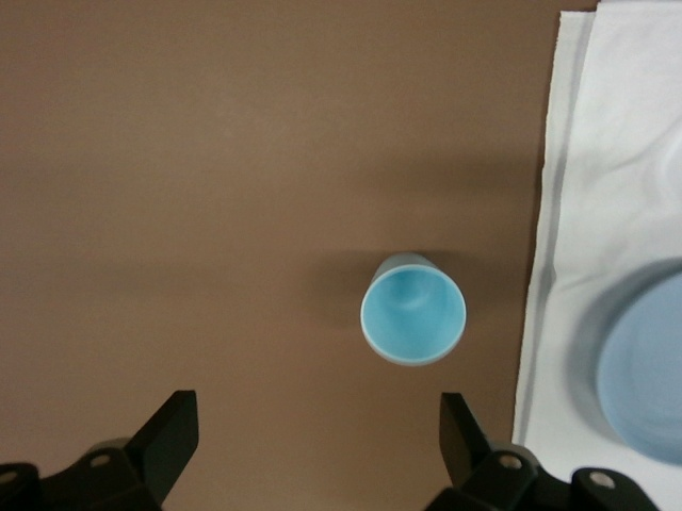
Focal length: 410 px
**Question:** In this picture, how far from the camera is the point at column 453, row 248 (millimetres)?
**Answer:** 371 millimetres

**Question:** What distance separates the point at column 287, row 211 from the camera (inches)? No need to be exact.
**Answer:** 15 inches

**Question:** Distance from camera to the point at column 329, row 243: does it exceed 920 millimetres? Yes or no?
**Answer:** no

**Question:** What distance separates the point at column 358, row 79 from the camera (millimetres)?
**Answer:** 340 millimetres

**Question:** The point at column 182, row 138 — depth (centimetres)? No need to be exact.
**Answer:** 36 centimetres

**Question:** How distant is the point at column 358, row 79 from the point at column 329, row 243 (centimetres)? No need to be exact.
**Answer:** 14 centimetres

